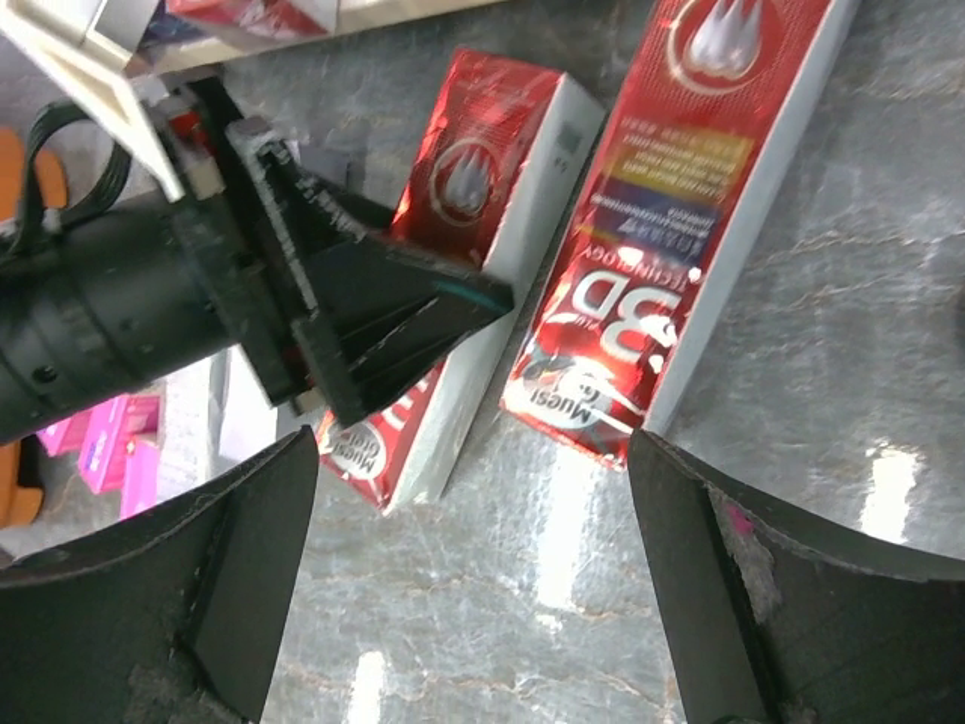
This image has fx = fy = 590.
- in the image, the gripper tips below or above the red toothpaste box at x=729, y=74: below
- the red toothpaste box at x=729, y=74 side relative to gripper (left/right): right
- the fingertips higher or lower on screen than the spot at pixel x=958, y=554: higher
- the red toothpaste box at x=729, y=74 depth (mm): 187
